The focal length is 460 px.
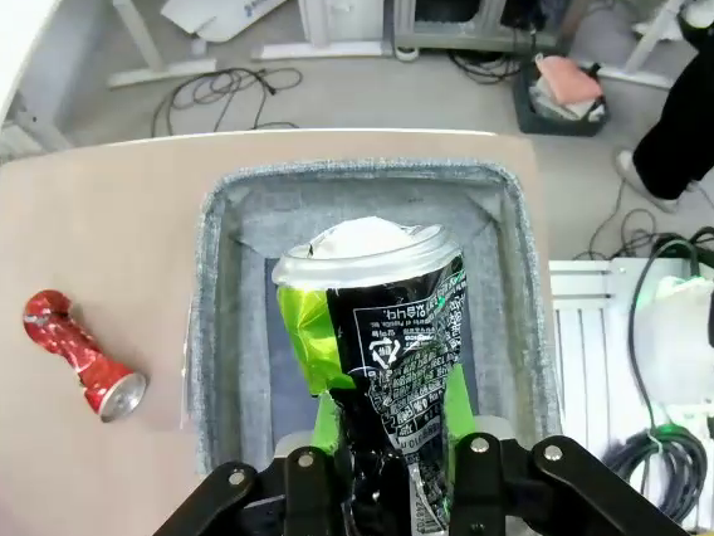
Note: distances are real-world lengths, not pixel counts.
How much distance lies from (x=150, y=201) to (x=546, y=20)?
1.418m

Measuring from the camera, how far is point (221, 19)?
1490 mm

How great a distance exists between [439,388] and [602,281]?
18.51 inches

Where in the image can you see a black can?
(394, 350)

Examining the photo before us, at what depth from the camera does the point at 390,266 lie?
0.107 m

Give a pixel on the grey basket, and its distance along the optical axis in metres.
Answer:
(351,185), 0.331 metres

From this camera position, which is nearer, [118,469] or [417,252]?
[417,252]

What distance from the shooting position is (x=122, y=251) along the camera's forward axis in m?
0.386

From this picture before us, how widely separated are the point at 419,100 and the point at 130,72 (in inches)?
43.61

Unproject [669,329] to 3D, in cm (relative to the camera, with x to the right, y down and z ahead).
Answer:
(33.7, 6.4, 41.0)

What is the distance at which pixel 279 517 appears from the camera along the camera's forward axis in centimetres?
10.2

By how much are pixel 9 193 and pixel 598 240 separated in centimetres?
142.5

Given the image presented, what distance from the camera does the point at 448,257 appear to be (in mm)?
113

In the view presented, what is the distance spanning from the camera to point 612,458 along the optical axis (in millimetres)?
430

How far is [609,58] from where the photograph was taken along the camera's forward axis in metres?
1.429

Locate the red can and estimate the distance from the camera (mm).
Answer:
(79, 355), 312 mm

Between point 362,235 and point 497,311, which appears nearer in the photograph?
point 362,235

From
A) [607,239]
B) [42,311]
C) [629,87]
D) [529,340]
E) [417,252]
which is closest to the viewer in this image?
[417,252]

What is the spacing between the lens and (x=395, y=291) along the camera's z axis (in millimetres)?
107

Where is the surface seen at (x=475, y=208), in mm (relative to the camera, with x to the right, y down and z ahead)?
(93, -47, 349)
